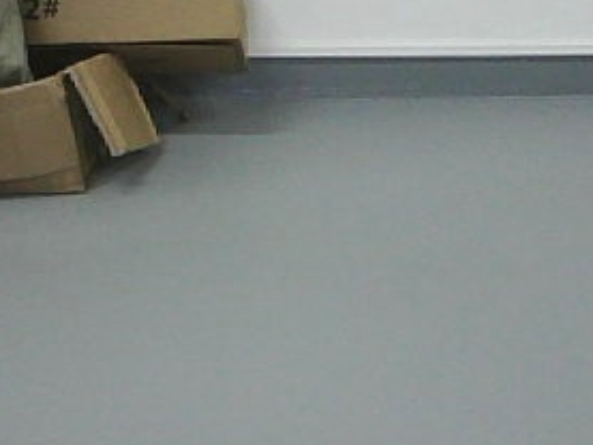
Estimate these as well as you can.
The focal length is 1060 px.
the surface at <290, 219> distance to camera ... 2.16 meters
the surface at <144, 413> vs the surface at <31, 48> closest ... the surface at <144, 413>
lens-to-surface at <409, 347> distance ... 1.74 meters
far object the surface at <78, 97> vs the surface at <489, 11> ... the surface at <489, 11>
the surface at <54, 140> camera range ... 2.22 meters
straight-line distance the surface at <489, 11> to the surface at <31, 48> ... 1.10 meters
